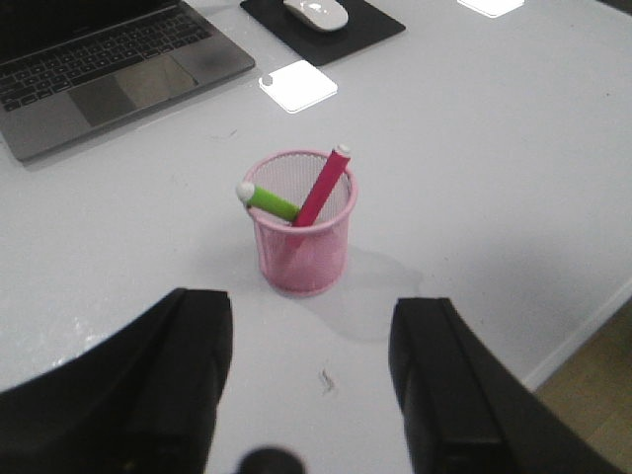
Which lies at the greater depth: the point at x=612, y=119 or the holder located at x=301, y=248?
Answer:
the point at x=612, y=119
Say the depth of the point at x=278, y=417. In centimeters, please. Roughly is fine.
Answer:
36 cm
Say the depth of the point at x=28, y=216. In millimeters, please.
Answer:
477 mm
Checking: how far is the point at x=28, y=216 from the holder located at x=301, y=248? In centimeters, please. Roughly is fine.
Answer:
29 cm
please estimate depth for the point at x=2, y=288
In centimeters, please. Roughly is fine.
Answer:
43 cm
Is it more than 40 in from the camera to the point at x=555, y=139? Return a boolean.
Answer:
false
